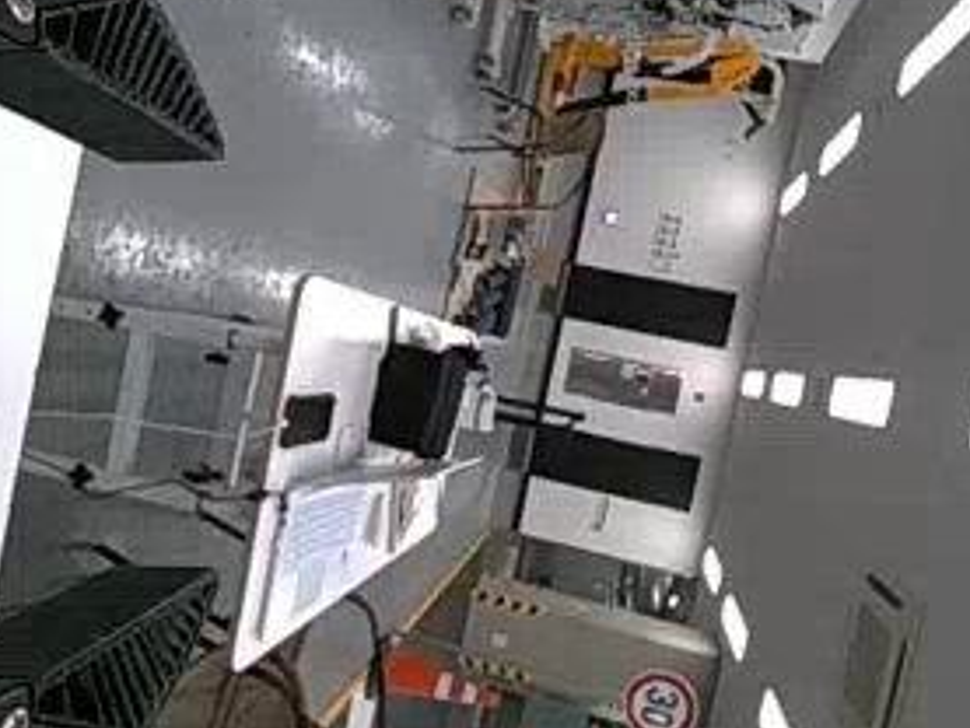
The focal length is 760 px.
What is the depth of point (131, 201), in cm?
171.8
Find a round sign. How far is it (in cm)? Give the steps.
Location: (660, 708)
Edge pixels: (625, 705), (698, 705)
Apparent size = 698 - 625 = 73 px
Real size ≈ 44.2 cm
Distance from the camera = focal length × real size / apparent size = 760 × 44.2 / 73 = 460.2 cm
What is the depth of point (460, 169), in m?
4.285
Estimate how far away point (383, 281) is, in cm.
345.4
